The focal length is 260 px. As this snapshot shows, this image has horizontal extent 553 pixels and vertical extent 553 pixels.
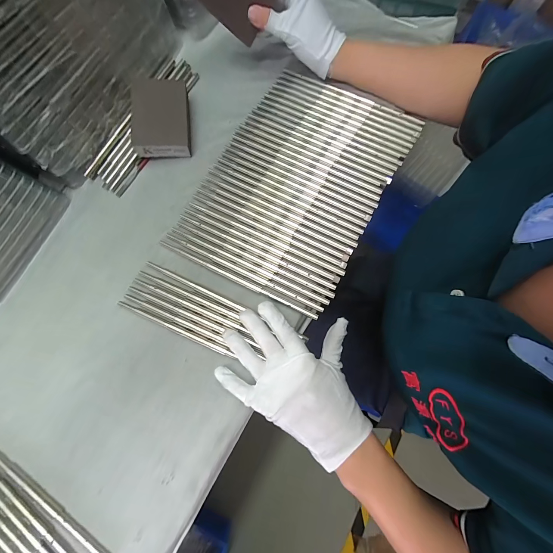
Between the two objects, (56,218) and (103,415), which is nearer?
(103,415)

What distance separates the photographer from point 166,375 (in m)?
0.293

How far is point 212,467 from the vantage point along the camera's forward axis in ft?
0.881

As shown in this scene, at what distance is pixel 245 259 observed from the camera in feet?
1.032

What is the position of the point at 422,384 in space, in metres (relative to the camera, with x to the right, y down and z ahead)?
(0.130, 0.097, 0.232)

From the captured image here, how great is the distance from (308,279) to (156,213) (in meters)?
0.217

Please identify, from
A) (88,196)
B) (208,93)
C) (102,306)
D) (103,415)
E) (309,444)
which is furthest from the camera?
(208,93)

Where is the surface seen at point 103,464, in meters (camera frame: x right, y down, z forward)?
(-0.178, 0.193, 0.267)

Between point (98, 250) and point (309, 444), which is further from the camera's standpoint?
point (98, 250)

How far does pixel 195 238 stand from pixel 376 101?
1.004 ft

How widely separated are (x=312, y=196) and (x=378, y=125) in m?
0.135

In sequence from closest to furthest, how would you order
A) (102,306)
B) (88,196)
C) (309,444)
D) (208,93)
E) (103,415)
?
1. (309,444)
2. (103,415)
3. (102,306)
4. (88,196)
5. (208,93)

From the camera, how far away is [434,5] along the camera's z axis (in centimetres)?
39.1

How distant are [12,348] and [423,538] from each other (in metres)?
0.466

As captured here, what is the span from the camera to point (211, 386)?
0.289 meters

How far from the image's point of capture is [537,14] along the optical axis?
3.572ft

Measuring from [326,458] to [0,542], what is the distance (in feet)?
1.080

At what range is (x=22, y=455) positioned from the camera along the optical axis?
0.896ft

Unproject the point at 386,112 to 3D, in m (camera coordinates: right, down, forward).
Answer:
(0.148, -0.219, 0.347)

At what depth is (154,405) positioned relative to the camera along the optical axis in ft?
0.933

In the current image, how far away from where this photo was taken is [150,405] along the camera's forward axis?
0.284 meters

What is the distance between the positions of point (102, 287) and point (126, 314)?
47 mm

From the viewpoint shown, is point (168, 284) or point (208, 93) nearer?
point (168, 284)
